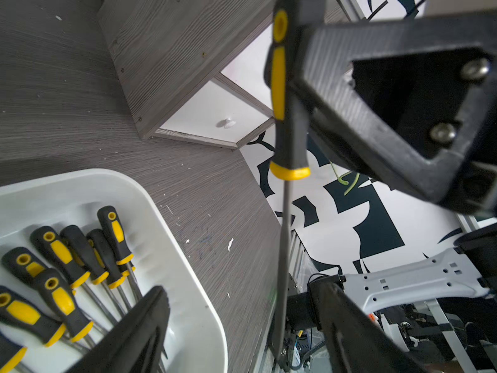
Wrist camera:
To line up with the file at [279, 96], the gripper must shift right.
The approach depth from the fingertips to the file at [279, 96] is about 1.0 cm.
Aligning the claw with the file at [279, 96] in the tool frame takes 1.3 cm to the right and 8.0 cm up.
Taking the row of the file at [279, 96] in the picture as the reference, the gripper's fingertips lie below it.
